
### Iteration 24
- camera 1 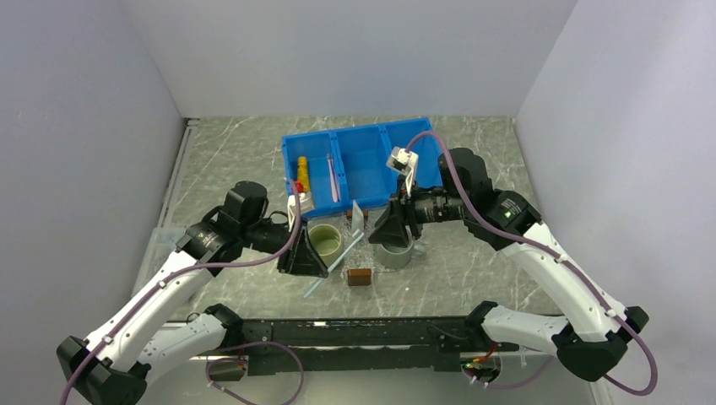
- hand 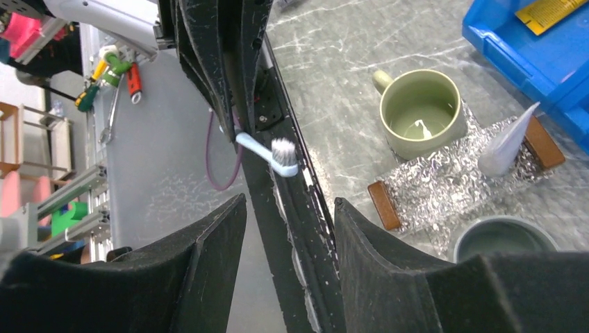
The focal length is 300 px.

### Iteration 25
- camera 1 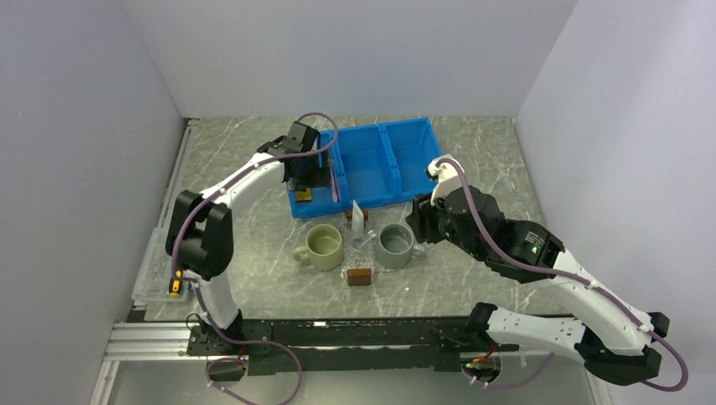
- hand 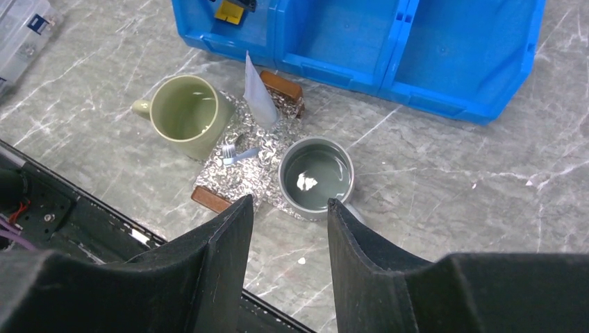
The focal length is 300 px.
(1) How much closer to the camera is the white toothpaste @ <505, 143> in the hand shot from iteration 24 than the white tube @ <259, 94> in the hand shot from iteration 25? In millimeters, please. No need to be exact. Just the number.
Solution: 82
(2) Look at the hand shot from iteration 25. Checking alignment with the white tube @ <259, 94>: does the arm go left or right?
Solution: left
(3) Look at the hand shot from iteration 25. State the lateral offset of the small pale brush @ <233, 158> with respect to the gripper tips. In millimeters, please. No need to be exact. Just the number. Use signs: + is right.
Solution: -81
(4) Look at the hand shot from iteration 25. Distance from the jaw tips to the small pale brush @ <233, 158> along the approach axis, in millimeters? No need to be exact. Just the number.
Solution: 174
